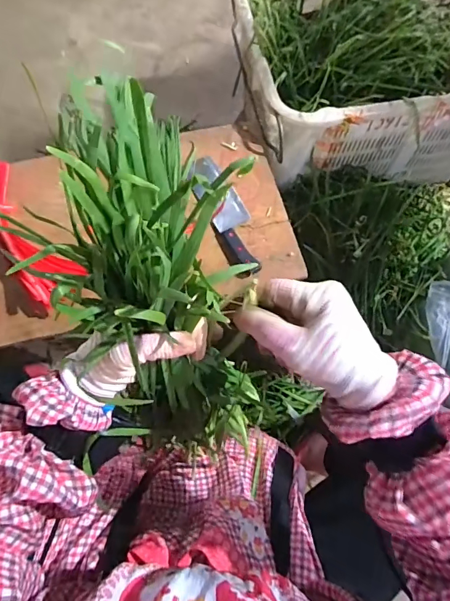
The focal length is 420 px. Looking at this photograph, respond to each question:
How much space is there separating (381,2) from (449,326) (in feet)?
2.49

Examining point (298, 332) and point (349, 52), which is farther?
point (349, 52)

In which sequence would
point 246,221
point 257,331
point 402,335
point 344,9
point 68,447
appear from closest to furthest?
point 257,331
point 68,447
point 246,221
point 402,335
point 344,9

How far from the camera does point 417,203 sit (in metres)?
1.14

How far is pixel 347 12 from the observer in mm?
971

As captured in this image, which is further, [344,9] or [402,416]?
[344,9]

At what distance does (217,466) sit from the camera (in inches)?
24.60

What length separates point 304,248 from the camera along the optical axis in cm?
98.3

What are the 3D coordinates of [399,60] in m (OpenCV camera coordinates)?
(0.378, -0.519, 0.909)

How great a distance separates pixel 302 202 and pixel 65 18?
3.814ft

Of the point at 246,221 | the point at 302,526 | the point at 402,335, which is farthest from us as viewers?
the point at 402,335

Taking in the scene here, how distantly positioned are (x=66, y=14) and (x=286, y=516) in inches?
67.94

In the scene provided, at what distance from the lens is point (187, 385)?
401 millimetres

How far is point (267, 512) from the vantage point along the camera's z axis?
1.854 feet

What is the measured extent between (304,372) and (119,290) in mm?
150

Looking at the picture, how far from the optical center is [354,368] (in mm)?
311

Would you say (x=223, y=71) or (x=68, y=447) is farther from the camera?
(x=223, y=71)

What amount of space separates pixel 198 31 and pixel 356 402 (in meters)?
1.48

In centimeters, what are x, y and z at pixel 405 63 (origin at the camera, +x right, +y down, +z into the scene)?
(38.8, -51.0, 90.5)

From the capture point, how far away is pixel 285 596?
0.35 meters

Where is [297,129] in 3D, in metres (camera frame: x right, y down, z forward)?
(0.145, -0.342, 0.845)

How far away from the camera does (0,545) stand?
339mm

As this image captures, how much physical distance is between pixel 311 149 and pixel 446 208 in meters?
0.48
